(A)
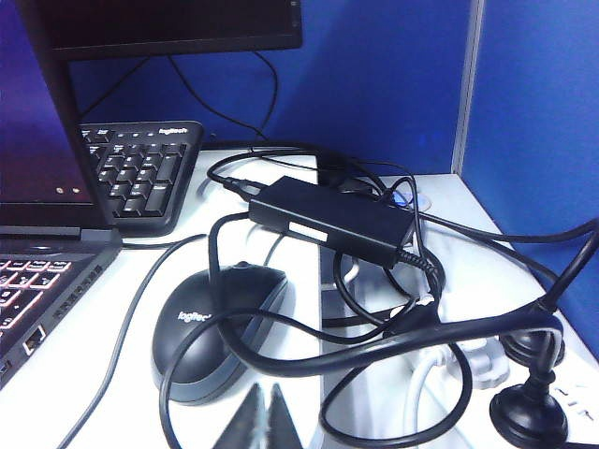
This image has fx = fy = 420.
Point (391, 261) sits 317mm from the camera.
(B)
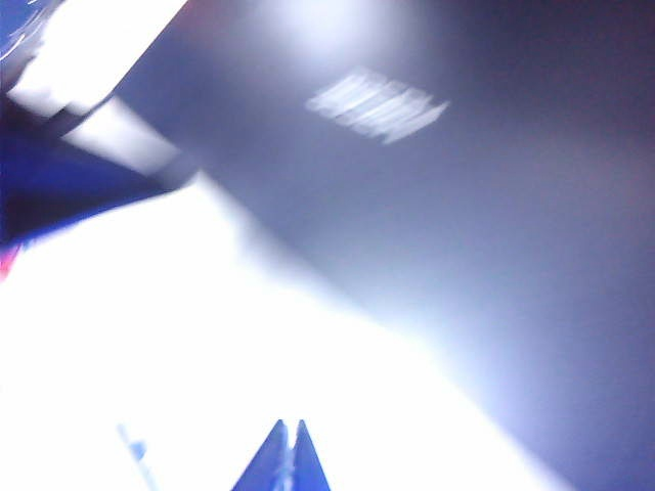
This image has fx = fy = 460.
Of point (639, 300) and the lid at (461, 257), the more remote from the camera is the lid at (461, 257).
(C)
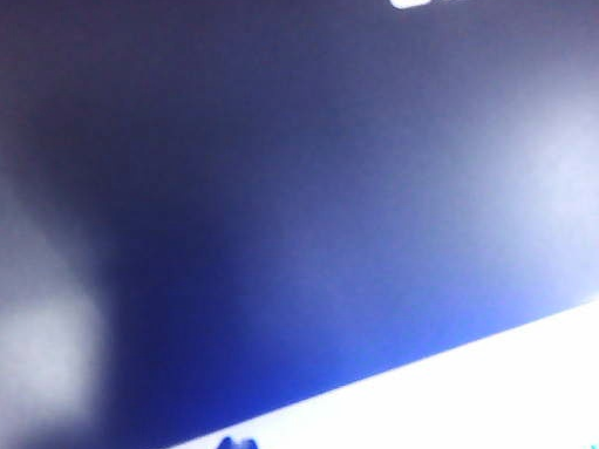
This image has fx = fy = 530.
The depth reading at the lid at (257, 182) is 91mm.
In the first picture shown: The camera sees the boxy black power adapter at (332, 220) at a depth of 339mm.
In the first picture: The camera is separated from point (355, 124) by 573mm.
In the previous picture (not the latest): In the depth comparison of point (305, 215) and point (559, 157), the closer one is point (559, 157).
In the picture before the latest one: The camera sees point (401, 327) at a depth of 154mm.
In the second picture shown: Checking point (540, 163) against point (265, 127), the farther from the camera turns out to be point (265, 127).
